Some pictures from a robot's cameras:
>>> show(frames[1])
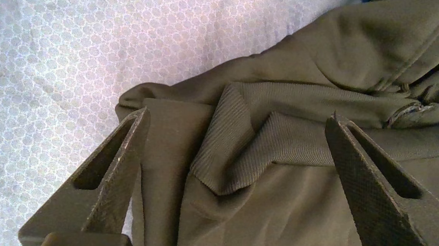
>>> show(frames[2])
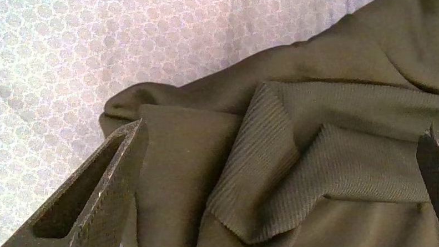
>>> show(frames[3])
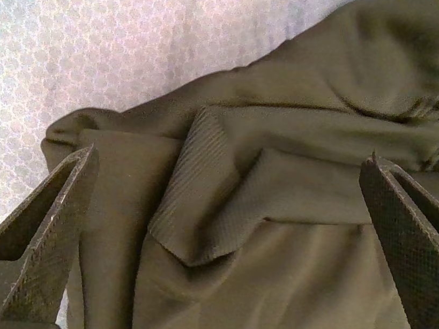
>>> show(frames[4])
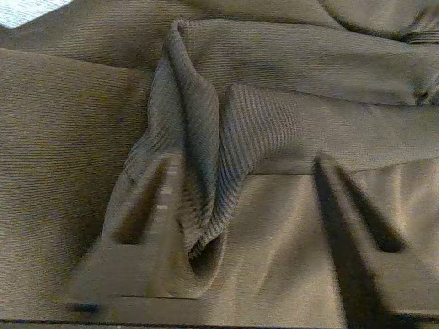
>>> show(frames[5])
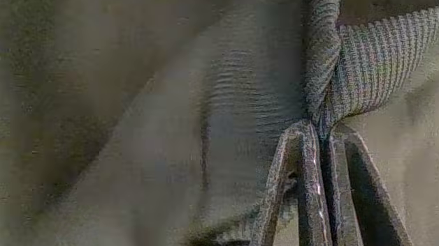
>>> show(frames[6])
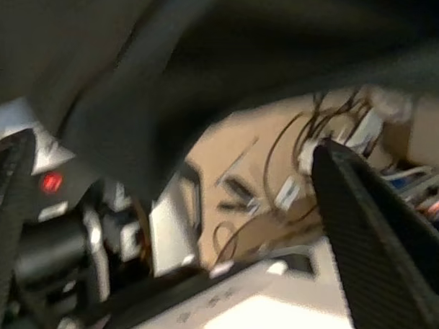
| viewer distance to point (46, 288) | 71.6 centimeters. |
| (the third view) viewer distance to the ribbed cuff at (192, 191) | 17.6 centimeters. |
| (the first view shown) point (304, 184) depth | 23.2 centimeters. |
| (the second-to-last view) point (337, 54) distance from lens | 13.9 centimeters. |
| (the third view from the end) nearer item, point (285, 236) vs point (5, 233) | Point (5, 233). |
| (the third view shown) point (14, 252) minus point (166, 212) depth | -8.6 centimeters. |
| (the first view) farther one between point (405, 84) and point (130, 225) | Point (405, 84). |
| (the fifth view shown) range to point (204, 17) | 18.8 centimeters. |
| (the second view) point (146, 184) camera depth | 16.9 centimeters. |
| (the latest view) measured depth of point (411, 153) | 149.3 centimeters. |
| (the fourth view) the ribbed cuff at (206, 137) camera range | 11.4 centimeters. |
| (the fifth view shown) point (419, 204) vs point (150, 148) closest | Point (150, 148). |
